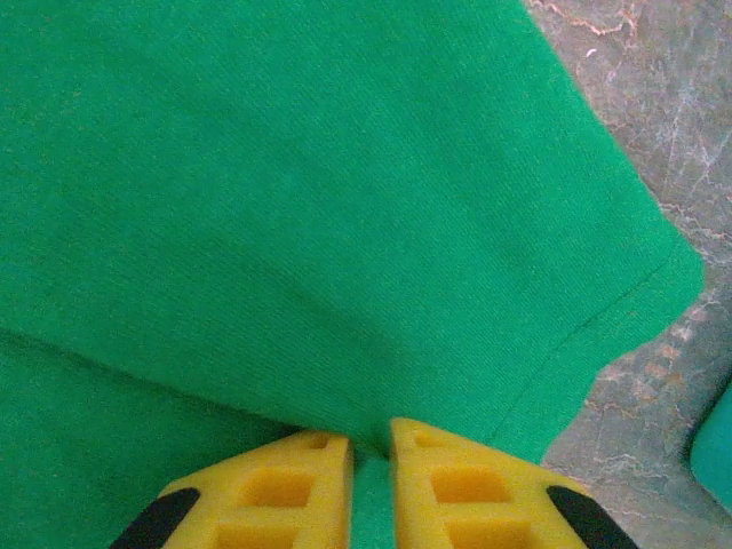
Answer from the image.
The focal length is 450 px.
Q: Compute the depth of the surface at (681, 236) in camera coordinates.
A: 0.130 metres
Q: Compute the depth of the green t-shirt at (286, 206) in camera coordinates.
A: 0.073 metres
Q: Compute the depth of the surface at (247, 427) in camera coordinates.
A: 0.082 metres
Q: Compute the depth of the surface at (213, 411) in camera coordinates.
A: 0.078 metres
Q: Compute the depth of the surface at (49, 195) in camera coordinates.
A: 0.058 metres
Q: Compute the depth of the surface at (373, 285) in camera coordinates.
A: 0.085 metres
